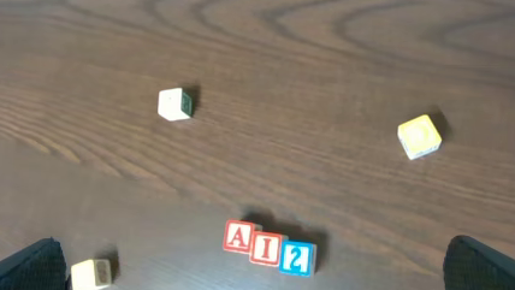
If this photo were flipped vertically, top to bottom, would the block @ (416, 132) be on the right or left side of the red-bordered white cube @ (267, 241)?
Right.
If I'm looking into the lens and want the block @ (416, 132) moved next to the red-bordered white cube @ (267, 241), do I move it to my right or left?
Right.
